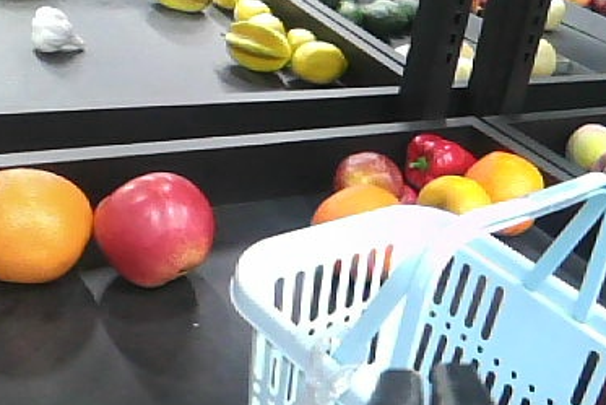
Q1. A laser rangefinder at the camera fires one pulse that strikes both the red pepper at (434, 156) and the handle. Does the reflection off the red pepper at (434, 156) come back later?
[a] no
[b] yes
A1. b

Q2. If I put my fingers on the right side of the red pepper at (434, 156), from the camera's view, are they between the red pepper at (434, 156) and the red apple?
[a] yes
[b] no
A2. b

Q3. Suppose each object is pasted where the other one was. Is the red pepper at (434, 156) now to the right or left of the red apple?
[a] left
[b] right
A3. a

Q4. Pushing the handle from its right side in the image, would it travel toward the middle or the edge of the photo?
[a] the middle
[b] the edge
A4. a

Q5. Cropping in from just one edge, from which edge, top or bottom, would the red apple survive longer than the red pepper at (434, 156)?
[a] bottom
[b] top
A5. b

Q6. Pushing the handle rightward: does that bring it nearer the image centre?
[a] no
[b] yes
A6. a

